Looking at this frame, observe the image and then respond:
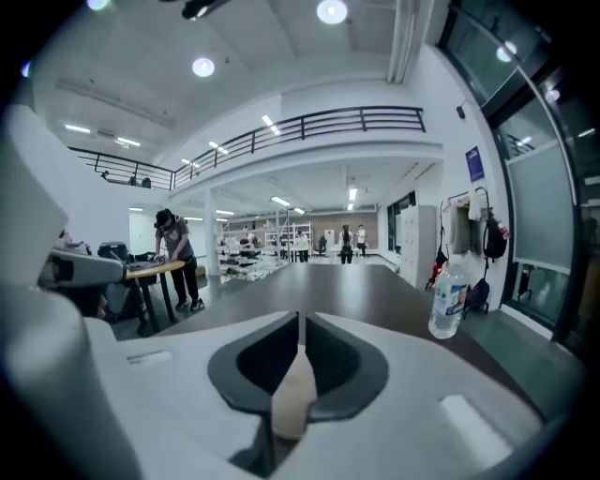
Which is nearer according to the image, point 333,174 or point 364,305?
point 364,305

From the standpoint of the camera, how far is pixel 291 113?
284.5 centimetres

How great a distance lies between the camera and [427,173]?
97.30 inches

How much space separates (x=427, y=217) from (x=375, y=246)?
3.941 m

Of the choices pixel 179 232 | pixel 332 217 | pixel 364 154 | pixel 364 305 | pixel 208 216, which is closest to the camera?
pixel 364 305

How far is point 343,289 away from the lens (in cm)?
70.7

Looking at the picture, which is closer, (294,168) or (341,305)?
(341,305)

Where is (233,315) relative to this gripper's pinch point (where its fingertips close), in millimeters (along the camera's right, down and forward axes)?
(-240, 224, 349)

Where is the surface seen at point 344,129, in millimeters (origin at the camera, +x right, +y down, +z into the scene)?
(875, -2233, 2380)

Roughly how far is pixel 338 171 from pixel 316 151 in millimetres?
1036

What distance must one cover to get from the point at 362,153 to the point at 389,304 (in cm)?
264.9

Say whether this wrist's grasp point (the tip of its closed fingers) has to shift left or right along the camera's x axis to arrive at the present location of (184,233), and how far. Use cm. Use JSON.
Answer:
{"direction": "left", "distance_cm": 168.3}

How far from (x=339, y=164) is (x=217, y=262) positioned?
3.898m

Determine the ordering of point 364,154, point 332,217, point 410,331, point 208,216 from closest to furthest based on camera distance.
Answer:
point 410,331, point 364,154, point 208,216, point 332,217

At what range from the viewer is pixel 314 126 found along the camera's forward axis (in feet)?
8.718

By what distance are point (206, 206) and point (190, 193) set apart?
3.176ft

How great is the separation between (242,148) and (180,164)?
6038mm

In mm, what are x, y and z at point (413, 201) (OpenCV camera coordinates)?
(3587, -1244, 3741)

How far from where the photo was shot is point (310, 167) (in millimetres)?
2689

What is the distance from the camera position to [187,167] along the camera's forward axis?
4.115m

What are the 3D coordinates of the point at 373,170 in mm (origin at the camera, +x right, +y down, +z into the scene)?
(1867, -1808, 3216)

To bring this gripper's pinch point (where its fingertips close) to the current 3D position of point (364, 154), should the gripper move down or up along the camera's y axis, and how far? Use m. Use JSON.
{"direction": "up", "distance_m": 1.620}

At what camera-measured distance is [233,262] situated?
12.132ft

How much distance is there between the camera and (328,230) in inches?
264.95

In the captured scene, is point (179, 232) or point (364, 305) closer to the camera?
point (364, 305)

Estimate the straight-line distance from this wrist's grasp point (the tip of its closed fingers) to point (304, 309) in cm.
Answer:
46.9

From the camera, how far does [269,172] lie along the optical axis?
2.850 meters
